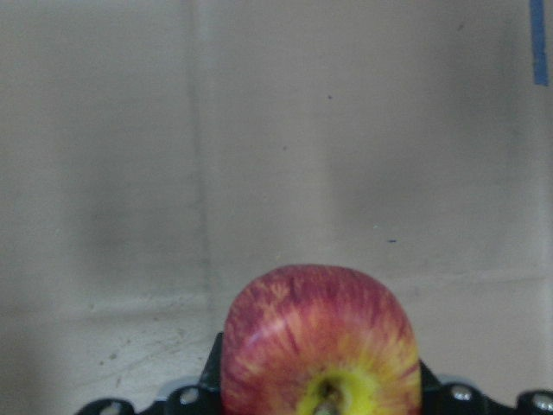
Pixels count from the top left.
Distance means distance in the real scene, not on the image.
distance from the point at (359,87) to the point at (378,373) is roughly 0.220 m
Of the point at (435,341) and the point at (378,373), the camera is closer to the point at (378,373).
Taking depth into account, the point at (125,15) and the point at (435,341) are 0.321 m apart.
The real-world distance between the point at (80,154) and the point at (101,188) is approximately 0.028 m.
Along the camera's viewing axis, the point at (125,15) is 0.281 m out.
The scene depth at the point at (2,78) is 0.283 m.
